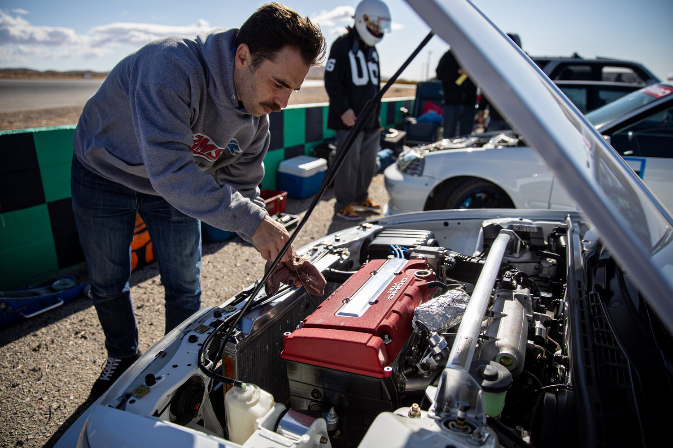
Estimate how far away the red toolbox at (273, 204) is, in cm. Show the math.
Edge pixels: (260, 195), (287, 195)
Actual size: about 29.4 cm
Size in pixels = 287 - 260 = 27 px
Focal length: about 420 px
Distance = focal length * actual size / size in pixels = 420 * 29.4 / 27 = 457.3 cm
